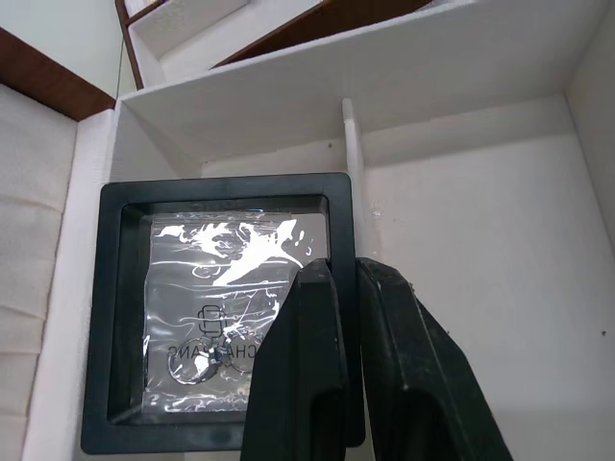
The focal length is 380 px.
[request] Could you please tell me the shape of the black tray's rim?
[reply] Rectangular with rounded corners
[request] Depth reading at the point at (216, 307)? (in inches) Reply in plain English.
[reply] Maybe 4.0 inches.
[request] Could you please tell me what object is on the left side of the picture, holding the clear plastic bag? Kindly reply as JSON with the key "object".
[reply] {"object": "black tray"}
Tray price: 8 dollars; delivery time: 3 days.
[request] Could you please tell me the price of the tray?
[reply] 8 dollars
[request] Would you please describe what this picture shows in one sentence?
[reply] A dark gripper reaches into a white compartmented box, where a black tray holds a clear plastic bag with something shiny and ring-shaped inside.
